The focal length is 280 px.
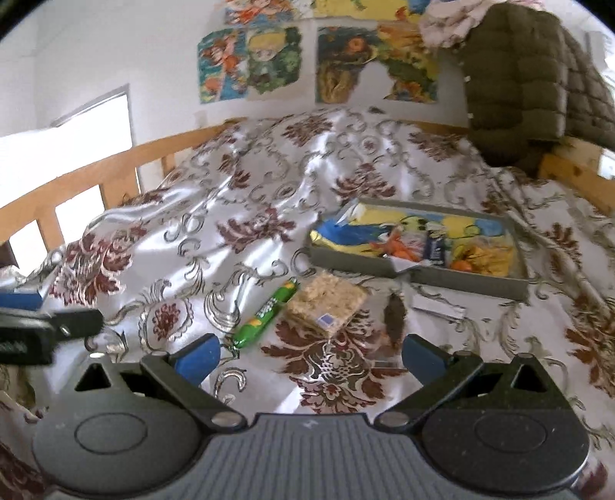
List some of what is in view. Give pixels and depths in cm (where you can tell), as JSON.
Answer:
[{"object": "grey tray", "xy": [461, 278], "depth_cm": 35.2}, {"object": "clear-wrapped rice crisp bar", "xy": [327, 303]}, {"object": "green candy tube", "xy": [266, 309], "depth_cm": 32.7}, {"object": "dark brown snack", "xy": [393, 317], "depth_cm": 32.9}, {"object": "flat white wrapper", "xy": [438, 307], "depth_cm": 33.7}, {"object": "small dark blue packet", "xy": [436, 248], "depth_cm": 44.0}]

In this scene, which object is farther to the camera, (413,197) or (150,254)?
(413,197)

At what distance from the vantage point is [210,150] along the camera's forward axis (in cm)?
74.6

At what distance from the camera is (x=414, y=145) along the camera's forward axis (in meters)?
0.710

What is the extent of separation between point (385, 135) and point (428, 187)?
21.8 centimetres

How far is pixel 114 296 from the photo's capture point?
290 millimetres

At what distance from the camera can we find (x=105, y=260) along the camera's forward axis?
308 mm

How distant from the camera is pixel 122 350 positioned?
0.797ft

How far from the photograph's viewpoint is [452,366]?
7.6cm

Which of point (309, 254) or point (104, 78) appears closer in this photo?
point (309, 254)

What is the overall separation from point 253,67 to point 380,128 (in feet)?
2.307

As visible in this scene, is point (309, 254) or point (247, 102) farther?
point (247, 102)

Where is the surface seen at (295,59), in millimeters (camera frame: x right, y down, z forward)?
(-69, -873, 976)

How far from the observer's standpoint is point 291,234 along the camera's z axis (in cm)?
49.6

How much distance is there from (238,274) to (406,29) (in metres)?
1.206

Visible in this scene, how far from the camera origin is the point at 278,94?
3.503ft

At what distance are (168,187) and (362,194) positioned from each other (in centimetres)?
43.7

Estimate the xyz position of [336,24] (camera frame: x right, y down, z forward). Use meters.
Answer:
(0.100, -1.005, 0.867)
